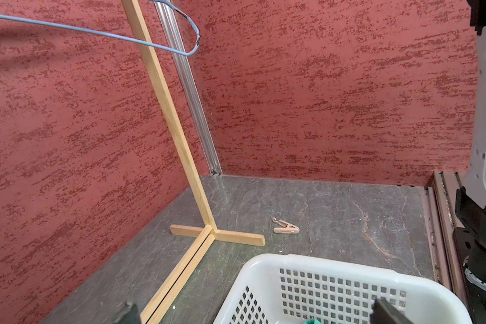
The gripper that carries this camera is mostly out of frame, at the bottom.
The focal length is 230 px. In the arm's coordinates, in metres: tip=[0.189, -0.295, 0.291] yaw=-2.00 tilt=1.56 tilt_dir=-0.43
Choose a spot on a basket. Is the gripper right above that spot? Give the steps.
Basket: pixel (321, 265)
Spot straight below the gripper: below the picture
Error right in the picture: about 0.057 m
Error up in the picture: about 0.173 m
Picture right, in the arm's axes = (cos(yaw), sin(yaw)) = (cos(-2.00), sin(-2.00)) = (-0.416, -0.909)
Picture up, in the arm's axes = (-sin(yaw), cos(yaw)) = (0.909, -0.416)
Move = error right * picture right + error up * picture up = 0.057 * (-0.416, -0.909) + 0.173 * (0.909, -0.416) = (0.134, -0.124) m
Goal = tip + move = (0.189, -0.295) + (0.134, -0.124) = (0.323, -0.419) m
Distance to move = sqrt(0.134^2 + (-0.124)^2) = 0.183 m
Lined up (within 0.02 m)? 0.183 >= 0.02, so no
